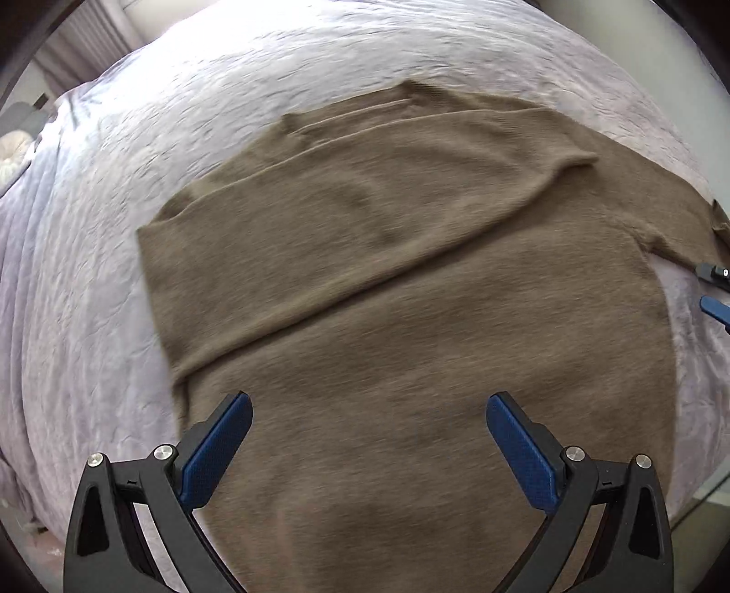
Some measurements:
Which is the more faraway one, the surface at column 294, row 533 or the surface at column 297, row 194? The surface at column 297, row 194
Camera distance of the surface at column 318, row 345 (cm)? 17.0 centimeters
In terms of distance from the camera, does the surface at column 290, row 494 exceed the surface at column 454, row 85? No
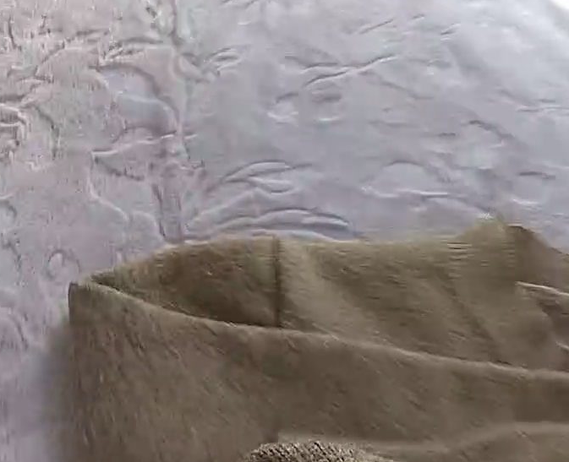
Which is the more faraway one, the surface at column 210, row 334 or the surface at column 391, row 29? The surface at column 391, row 29
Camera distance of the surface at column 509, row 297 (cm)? 20.2 centimeters
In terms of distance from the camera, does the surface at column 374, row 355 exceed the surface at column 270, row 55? No
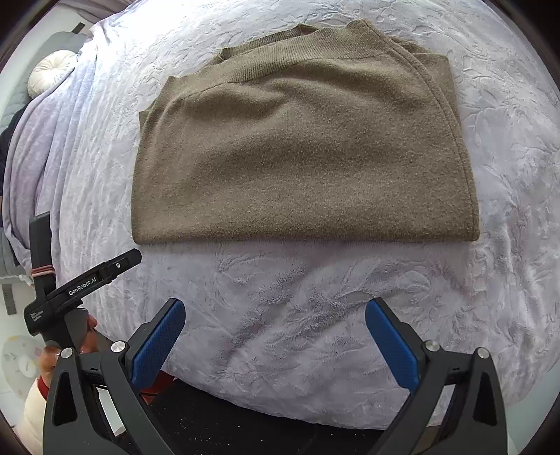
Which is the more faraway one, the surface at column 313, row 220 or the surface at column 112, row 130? The surface at column 112, row 130
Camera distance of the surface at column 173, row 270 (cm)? 24.2 centimeters
